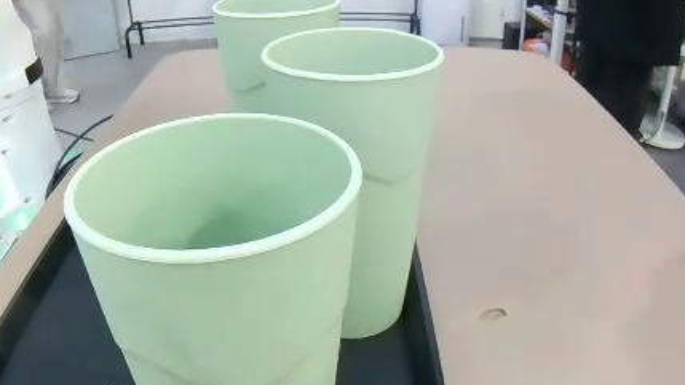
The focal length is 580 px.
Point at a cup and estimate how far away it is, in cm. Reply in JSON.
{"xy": [213, 224], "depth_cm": 21.8}
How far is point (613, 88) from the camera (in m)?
1.855
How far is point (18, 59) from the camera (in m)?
0.657
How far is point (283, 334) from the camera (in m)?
0.154
